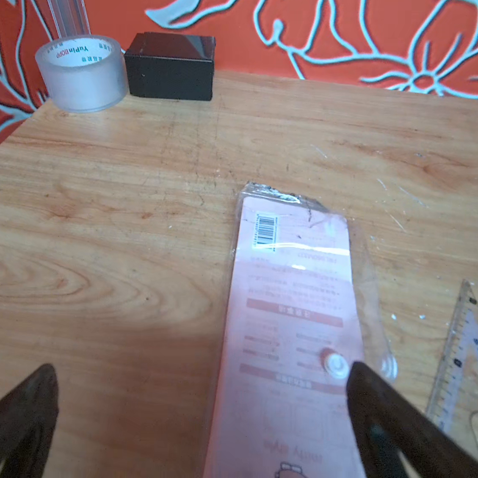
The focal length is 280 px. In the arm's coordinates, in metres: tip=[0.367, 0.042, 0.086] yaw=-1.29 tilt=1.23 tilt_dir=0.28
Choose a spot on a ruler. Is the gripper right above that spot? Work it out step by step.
Ruler: pixel (475, 410)
Where the gripper would land: (198, 421)
Gap right in the image ≈ 0.148 m
Gap up in the image ≈ 0.004 m
Image right, in the arm's axes = (cos(yaw), sin(yaw)) = (cos(-1.29), sin(-1.29)) = (0.277, -0.961)
Image up, in the arm's axes = (-sin(yaw), cos(yaw)) = (0.961, 0.277)
Move = gap right × image right + gap up × image up = 0.148 × (0.277, -0.961) + 0.004 × (0.961, 0.277) = (0.045, -0.141) m
Goal = tip + move = (0.367, 0.042) + (0.045, -0.141) = (0.412, -0.099) m
Length of the move = √(0.045² + (-0.141)²) = 0.148 m
Lined up (within 0.02 m)? 0.148 ≥ 0.02, so no
